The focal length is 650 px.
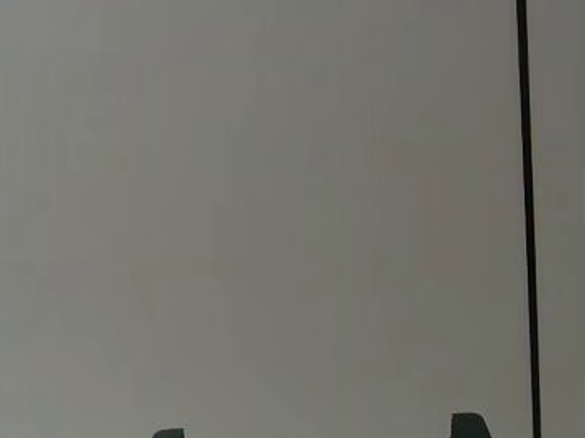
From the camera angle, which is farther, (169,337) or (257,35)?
(169,337)

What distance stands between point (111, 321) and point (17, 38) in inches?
6.92

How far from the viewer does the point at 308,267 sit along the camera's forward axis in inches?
13.83

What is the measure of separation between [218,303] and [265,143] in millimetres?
101

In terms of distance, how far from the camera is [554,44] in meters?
0.282

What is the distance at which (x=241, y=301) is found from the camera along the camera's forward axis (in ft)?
1.217

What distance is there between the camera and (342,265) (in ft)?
1.130

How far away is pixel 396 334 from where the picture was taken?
347 mm

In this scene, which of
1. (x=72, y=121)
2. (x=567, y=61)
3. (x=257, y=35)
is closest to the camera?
(x=567, y=61)

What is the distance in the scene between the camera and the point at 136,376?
0.412 m

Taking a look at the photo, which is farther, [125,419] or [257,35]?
[125,419]

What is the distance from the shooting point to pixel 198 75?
0.340 metres

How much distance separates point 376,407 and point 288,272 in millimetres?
94

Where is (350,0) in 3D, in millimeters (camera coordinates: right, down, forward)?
(27, -102, 306)

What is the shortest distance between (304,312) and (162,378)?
0.112m

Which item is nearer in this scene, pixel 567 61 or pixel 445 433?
pixel 567 61

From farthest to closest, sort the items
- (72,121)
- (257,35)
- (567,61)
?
(72,121) > (257,35) > (567,61)

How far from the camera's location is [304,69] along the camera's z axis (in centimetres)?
32.1

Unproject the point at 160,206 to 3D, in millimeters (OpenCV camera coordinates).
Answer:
(-75, -7, 370)

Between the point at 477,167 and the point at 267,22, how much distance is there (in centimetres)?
12.5

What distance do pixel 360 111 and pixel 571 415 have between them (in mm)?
192

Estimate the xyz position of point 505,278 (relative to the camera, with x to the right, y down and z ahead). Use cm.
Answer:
(10.7, 3.0, 31.9)

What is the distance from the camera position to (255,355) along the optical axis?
0.379 metres
